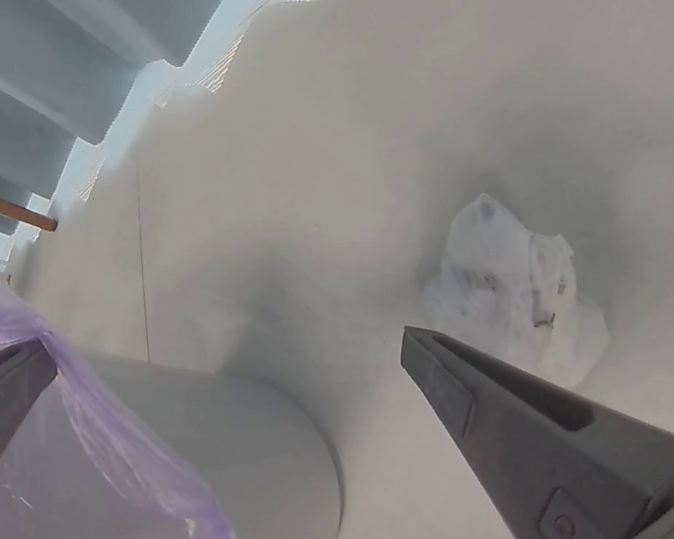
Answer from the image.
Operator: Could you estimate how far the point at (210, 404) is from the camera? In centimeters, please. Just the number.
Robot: 22.6
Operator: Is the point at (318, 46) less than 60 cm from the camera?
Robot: yep
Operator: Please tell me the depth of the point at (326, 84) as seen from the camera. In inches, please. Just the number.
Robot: 15.2
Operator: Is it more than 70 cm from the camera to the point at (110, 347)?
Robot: nope
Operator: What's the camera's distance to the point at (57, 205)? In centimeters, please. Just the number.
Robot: 60.9
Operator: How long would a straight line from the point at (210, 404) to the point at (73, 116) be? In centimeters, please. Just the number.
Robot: 53.4
